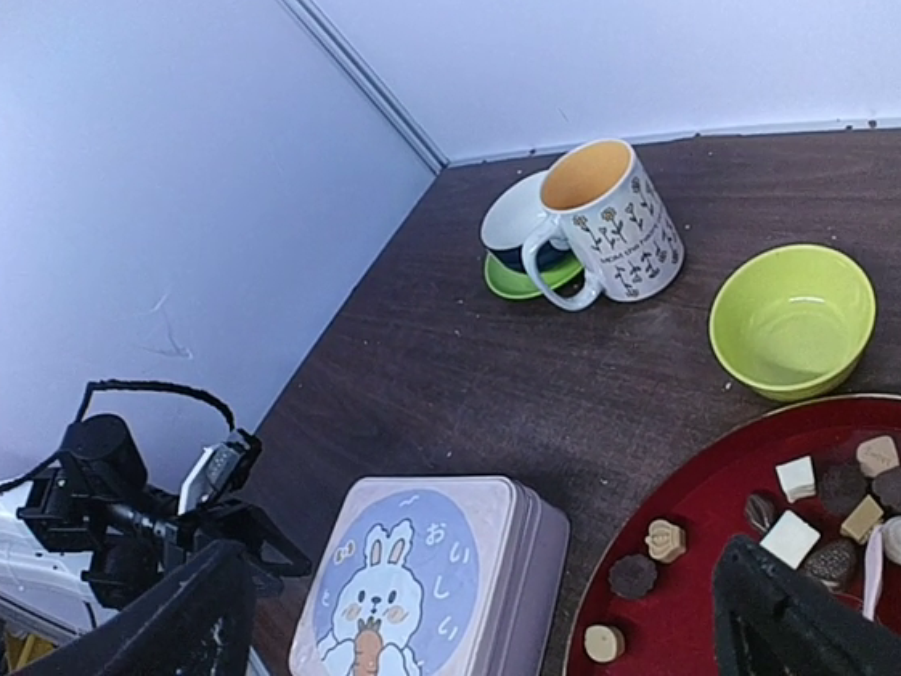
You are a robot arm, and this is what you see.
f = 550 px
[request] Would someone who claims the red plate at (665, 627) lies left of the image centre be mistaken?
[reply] yes
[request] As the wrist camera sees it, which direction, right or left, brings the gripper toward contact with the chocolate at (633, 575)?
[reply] right
